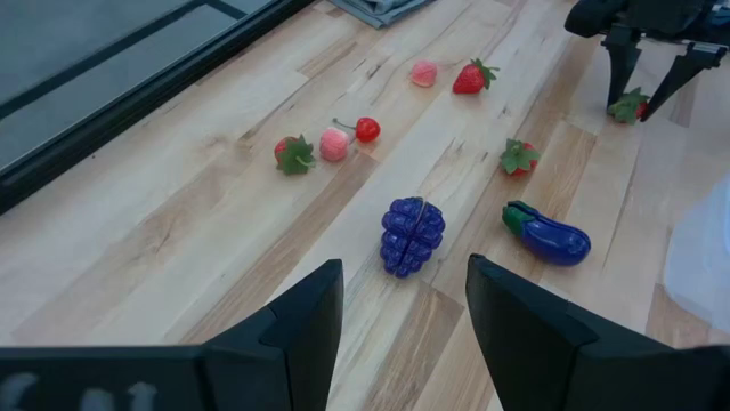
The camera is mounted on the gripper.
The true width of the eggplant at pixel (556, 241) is 32 millimetres.
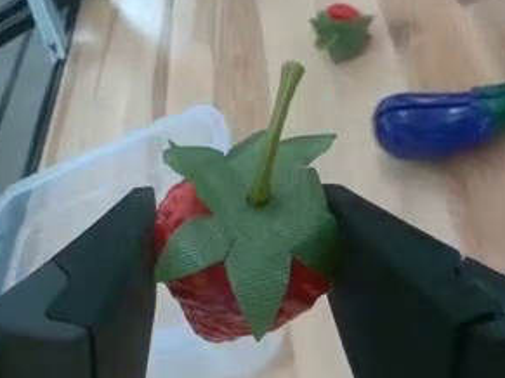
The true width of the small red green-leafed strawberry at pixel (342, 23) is 35 millimetres.
